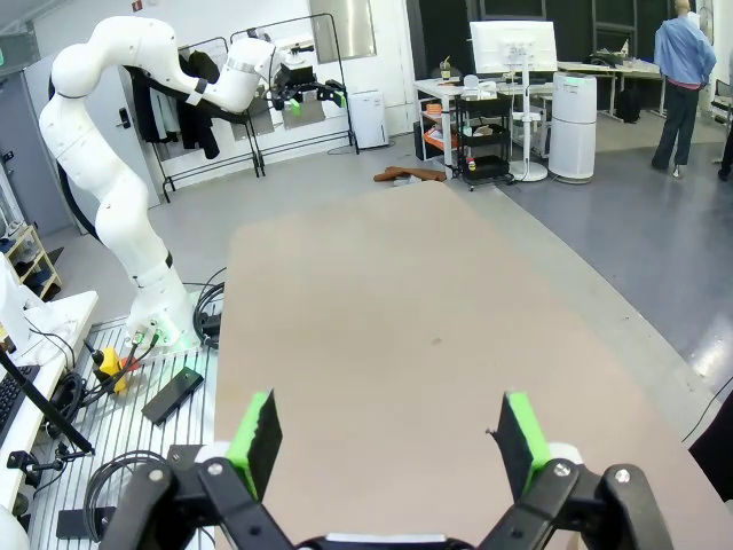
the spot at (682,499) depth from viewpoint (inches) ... 13.1
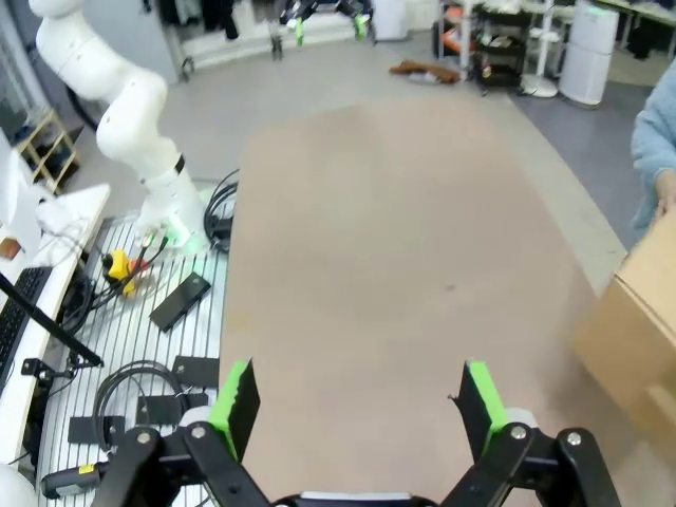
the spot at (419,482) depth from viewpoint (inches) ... 15.2
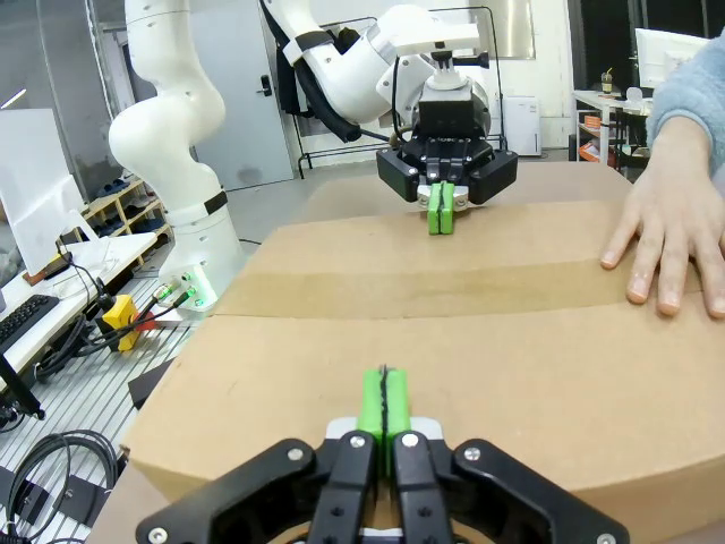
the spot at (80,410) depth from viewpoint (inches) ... 20.9
